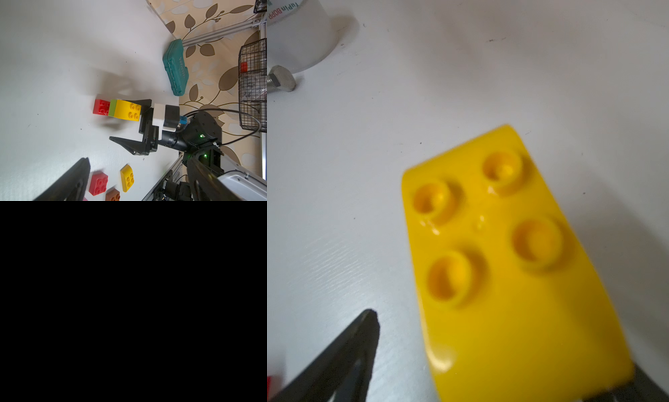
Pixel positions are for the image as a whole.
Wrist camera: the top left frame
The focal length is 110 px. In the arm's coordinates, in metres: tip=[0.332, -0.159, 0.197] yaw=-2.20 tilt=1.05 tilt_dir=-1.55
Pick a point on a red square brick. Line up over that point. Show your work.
Red square brick: at (101, 106)
Where the gripper would land: (56, 135)
Offset right in the picture: about 0.079 m
Offset up in the picture: about 0.050 m
Picture right, in the arm's axes = (cos(yaw), sin(yaw)) = (cos(-2.20), sin(-2.20)) = (-0.589, -0.808)
Picture up, in the arm's axes = (-sin(yaw), cos(yaw)) = (0.808, -0.589)
Move = offset right * picture right + offset up * picture up = 0.079 * (-0.589, -0.808) + 0.050 * (0.808, -0.589) = (-0.006, -0.093) m
Target = tip + move = (0.332, -0.159) + (-0.006, -0.093) = (0.326, -0.252) m
Length of the move = sqrt((-0.006)^2 + (-0.093)^2) = 0.093 m
Lined up before the move (within 0.02 m)? 0.093 >= 0.02, so no
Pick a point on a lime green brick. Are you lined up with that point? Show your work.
Lime green brick: at (112, 107)
Where the gripper would land: (56, 135)
Offset right in the picture: about 0.074 m
Offset up in the picture: about 0.048 m
Picture right, in the arm's axes = (cos(yaw), sin(yaw)) = (cos(-2.20), sin(-2.20)) = (-0.589, -0.808)
Picture up, in the arm's axes = (-sin(yaw), cos(yaw)) = (0.808, -0.589)
Move = offset right * picture right + offset up * picture up = 0.074 * (-0.589, -0.808) + 0.048 * (0.808, -0.589) = (-0.005, -0.088) m
Target = tip + move = (0.332, -0.159) + (-0.005, -0.088) = (0.327, -0.247) m
Length of the move = sqrt((-0.005)^2 + (-0.088)^2) = 0.088 m
Lined up (within 0.02 m)? 0.088 >= 0.02, so no
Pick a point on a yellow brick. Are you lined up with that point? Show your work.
Yellow brick: at (127, 111)
Where the gripper would land: (56, 135)
Offset right in the picture: about 0.086 m
Offset up in the picture: about 0.039 m
Picture right, in the arm's axes = (cos(yaw), sin(yaw)) = (cos(-2.20), sin(-2.20)) = (-0.589, -0.808)
Picture up, in the arm's axes = (-sin(yaw), cos(yaw)) = (0.808, -0.589)
Move = offset right * picture right + offset up * picture up = 0.086 * (-0.589, -0.808) + 0.039 * (0.808, -0.589) = (-0.019, -0.092) m
Target = tip + move = (0.332, -0.159) + (-0.019, -0.092) = (0.313, -0.251) m
Length of the move = sqrt((-0.019)^2 + (-0.092)^2) = 0.094 m
Lined up (within 0.02 m)? 0.094 >= 0.02, so no
